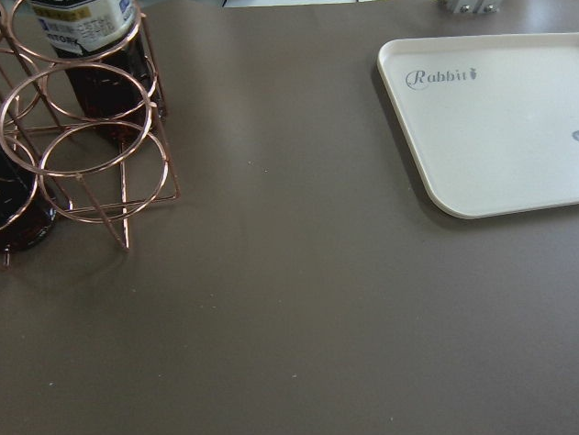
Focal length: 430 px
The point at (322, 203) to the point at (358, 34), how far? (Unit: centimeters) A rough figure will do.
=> Looks like 23 centimeters.
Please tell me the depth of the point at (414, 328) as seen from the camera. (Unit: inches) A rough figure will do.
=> Its depth is about 13 inches.
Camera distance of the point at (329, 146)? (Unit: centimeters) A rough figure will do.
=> Maybe 41 centimeters.
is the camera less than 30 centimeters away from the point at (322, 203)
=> no
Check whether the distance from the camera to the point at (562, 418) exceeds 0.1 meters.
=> yes
